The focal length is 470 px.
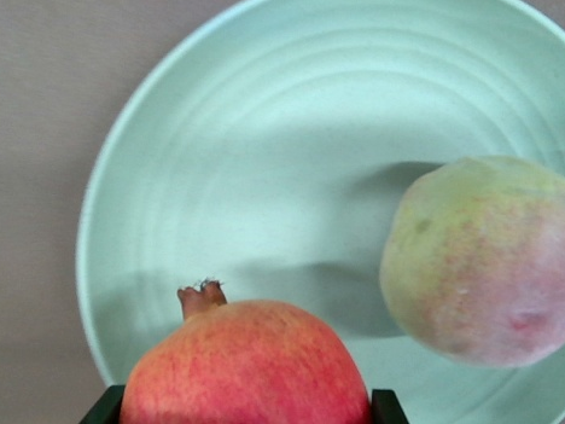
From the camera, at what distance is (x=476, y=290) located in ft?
0.47

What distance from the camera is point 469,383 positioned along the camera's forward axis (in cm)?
21.8

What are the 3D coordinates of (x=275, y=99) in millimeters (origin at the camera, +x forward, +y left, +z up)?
(184, 3, 43)

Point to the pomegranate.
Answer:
[246,408]

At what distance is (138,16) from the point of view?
0.594 feet

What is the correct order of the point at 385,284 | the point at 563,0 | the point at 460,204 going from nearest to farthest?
the point at 460,204 → the point at 385,284 → the point at 563,0

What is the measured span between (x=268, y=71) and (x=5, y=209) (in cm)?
12.1

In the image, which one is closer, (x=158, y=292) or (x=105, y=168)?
(x=105, y=168)

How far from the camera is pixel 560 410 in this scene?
0.20m

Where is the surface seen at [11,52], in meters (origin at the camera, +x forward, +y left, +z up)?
(0.180, 0.103, 0.061)

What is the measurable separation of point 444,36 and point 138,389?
0.527 feet

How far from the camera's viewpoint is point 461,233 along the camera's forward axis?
0.15m

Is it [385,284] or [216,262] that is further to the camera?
[216,262]

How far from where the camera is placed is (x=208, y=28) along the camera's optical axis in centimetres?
15.7

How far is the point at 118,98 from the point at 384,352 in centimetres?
16.0

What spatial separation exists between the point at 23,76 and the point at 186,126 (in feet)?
0.22

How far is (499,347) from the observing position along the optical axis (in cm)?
14.6

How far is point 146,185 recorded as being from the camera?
0.585ft
